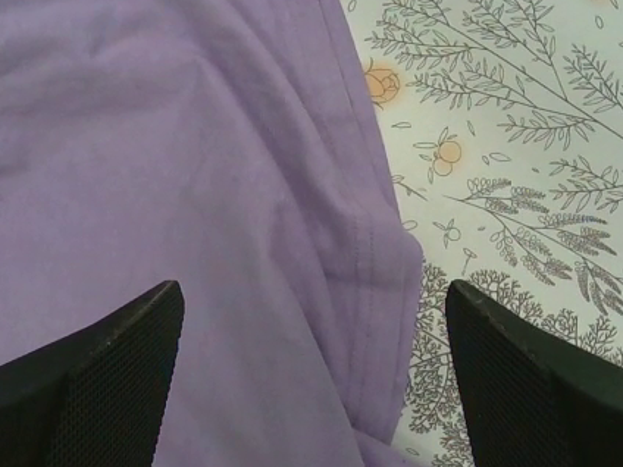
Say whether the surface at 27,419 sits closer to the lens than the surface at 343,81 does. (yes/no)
Yes.
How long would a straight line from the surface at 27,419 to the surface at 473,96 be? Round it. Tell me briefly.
roughly 0.23 meters
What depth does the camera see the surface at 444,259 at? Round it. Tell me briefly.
0.25 meters.
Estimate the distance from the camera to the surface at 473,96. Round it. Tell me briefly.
It's roughly 0.25 meters from the lens.
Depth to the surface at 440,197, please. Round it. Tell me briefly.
Roughly 0.26 meters.
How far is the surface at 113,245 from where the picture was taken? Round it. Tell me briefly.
That's 0.27 meters.
